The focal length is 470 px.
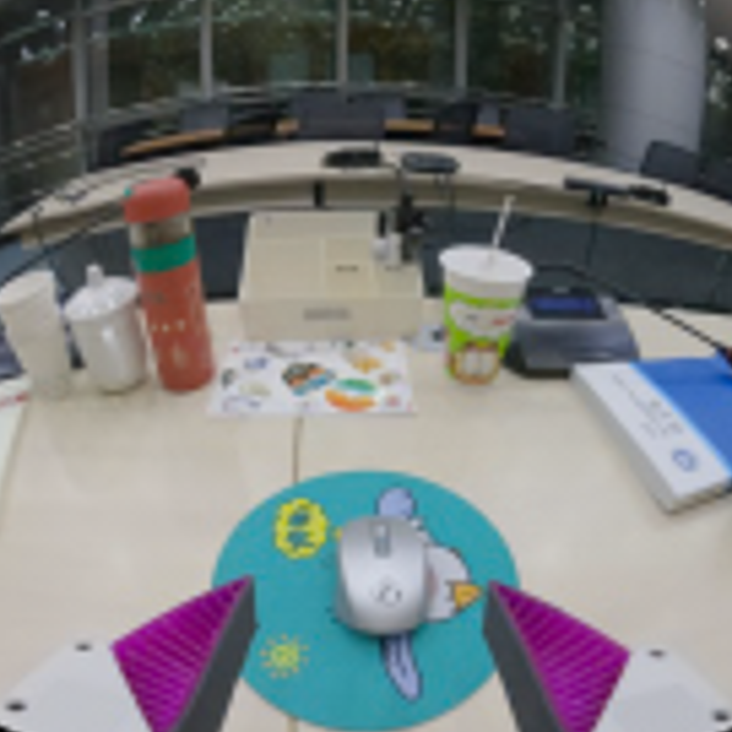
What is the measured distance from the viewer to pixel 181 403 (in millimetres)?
477

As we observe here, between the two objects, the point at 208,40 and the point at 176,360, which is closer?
the point at 176,360

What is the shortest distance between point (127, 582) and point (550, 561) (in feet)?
1.064

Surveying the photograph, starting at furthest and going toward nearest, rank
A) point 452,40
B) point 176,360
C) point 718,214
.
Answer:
point 452,40 > point 718,214 > point 176,360

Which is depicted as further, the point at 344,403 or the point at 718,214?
the point at 718,214

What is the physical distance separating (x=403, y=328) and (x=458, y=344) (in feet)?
0.399

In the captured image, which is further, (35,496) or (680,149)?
(680,149)

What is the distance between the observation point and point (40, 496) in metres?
0.357

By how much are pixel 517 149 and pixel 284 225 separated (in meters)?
2.840

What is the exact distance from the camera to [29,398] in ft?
1.573

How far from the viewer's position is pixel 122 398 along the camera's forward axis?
48.4 centimetres

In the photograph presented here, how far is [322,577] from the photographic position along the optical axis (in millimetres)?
310

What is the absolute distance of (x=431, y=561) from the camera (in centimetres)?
32.3

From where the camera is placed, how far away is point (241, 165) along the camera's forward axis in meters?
1.687

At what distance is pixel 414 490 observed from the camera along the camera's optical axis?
0.380 meters

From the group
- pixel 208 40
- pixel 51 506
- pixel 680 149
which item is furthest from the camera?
pixel 208 40

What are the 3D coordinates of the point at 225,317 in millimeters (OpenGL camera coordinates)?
(-194, 70, -635)

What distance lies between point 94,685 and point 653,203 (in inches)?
80.83

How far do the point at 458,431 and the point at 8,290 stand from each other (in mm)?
518

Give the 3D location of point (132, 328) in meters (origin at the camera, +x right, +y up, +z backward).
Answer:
(-0.249, 0.045, -0.465)

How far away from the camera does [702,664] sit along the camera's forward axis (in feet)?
0.745

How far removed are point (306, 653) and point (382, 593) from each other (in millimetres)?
65

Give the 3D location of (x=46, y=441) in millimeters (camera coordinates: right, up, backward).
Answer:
(-344, -73, -420)
